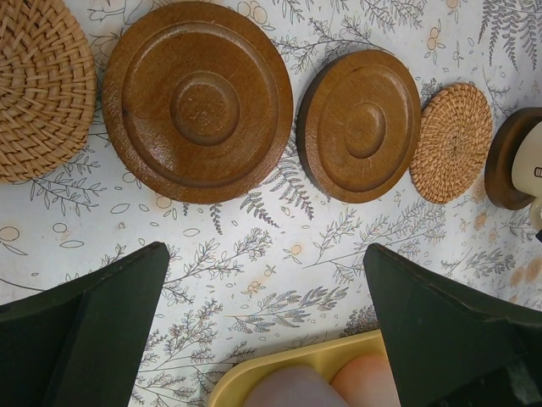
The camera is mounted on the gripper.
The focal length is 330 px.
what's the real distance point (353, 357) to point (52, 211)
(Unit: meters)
0.276 metres
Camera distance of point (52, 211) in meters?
0.173 metres
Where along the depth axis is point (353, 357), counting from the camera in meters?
0.311 metres
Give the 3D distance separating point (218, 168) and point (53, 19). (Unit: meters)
0.103 metres
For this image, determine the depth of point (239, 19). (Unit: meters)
0.179 metres
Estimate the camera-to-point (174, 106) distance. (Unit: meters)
0.182 metres
